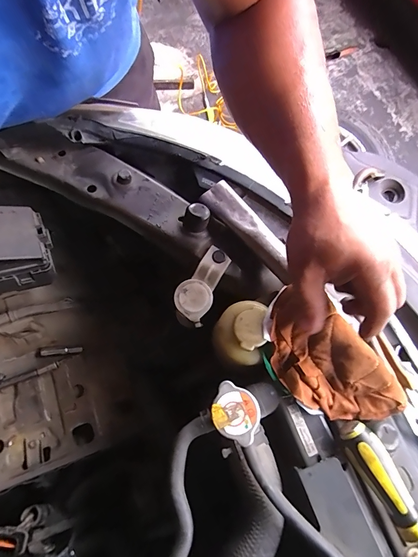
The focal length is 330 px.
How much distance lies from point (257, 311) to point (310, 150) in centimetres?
16.9

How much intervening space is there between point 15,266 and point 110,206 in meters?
0.13

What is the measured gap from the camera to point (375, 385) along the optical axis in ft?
1.12

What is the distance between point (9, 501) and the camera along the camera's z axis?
23.66 inches

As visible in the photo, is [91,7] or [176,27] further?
[176,27]

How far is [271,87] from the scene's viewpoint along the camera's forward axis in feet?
0.96

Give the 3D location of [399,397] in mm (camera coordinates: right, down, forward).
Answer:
(196, 122, 344)

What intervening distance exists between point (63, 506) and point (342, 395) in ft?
1.51

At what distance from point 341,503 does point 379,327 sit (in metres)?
0.17

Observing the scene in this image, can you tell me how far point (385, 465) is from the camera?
31.2 centimetres

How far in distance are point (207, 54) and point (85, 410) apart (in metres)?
2.13

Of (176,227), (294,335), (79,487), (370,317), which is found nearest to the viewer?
(370,317)

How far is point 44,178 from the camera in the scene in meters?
0.43

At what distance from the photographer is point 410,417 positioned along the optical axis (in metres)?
0.36

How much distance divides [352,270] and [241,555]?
0.28 meters

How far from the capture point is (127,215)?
411mm

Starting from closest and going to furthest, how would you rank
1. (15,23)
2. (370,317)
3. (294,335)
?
(15,23) < (370,317) < (294,335)

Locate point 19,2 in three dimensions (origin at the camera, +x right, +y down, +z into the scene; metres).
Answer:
(-0.119, -0.174, 0.211)

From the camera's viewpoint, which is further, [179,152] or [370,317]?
[179,152]

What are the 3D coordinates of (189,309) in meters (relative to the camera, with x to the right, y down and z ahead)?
(-0.022, 0.035, 0.374)

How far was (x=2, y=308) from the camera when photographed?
499 millimetres

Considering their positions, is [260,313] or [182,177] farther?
[182,177]

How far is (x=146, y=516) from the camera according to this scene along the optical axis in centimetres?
48.4
